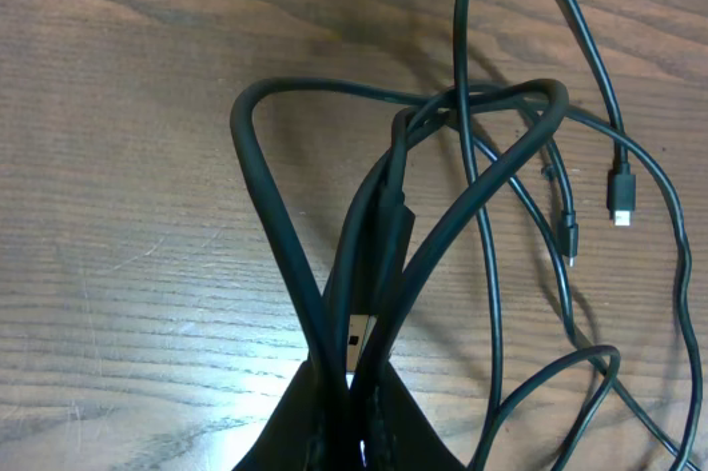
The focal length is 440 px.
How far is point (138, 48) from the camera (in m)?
0.19
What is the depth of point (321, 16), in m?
0.20
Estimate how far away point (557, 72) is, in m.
0.22
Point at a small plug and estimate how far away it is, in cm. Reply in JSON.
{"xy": [623, 179], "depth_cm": 22.5}
